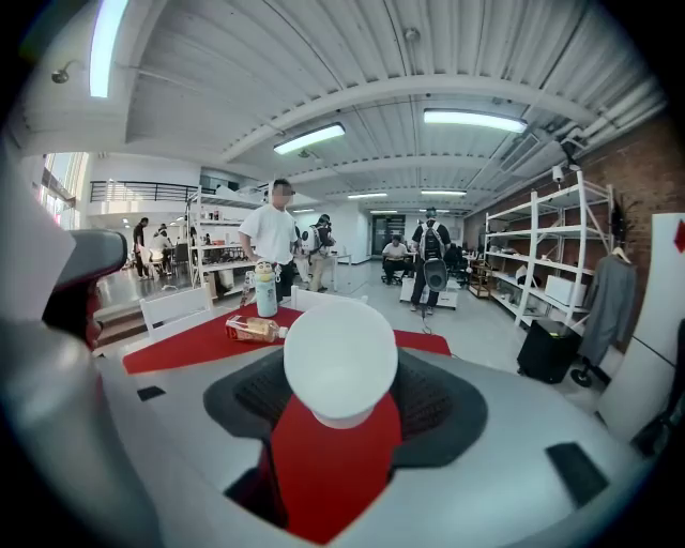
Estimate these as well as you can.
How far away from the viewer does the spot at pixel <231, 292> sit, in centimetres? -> 254.8 centimetres
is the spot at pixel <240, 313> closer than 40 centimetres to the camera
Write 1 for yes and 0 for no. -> 0
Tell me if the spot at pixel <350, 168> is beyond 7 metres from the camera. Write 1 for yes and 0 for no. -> 0
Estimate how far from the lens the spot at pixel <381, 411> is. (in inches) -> 9.2 inches
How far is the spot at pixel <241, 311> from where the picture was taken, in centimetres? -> 59.6 centimetres
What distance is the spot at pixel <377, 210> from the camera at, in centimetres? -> 537.9 centimetres
